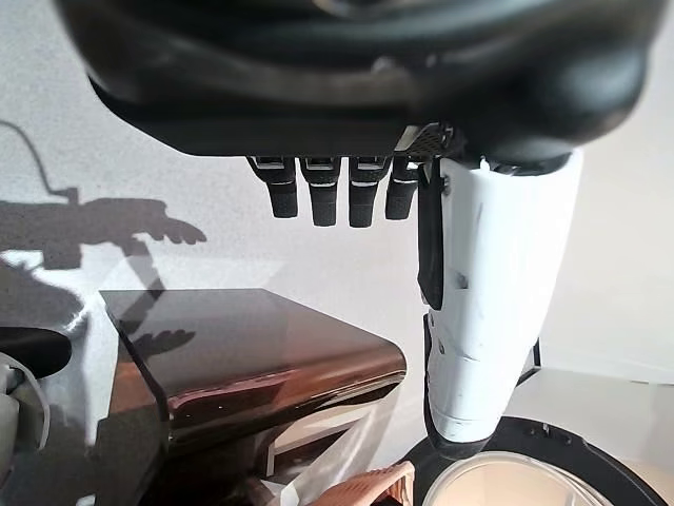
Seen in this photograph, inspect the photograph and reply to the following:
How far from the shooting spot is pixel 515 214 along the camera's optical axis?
0.201 ft

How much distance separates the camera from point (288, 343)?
35.5 centimetres

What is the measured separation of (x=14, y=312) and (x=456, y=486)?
0.60 m

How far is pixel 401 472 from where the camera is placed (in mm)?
311

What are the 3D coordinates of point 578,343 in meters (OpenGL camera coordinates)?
(0.968, -0.388, -1.398)

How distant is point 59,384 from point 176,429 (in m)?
0.34

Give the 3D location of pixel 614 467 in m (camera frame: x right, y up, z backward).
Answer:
(0.358, -0.289, -0.445)

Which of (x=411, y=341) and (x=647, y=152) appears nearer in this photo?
(x=411, y=341)

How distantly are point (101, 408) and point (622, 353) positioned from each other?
165.2cm

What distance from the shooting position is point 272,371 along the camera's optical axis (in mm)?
290

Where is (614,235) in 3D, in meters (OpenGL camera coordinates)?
(1.010, 0.052, -1.262)

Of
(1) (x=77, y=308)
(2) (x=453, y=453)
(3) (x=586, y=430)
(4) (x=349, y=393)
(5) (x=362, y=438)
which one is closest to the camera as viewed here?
(2) (x=453, y=453)

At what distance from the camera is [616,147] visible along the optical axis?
47.59 inches

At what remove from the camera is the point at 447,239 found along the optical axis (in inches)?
2.94

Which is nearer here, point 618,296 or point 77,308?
point 77,308

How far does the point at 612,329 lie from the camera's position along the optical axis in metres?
1.31

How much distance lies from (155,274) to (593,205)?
1474 mm

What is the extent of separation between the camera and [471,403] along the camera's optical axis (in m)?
0.09

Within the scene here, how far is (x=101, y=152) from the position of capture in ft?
1.54

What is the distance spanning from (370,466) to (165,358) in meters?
0.70

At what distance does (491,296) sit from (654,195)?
1.53 metres

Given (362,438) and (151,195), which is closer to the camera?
(151,195)

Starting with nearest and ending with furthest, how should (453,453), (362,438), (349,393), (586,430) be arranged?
(453,453) → (349,393) → (362,438) → (586,430)
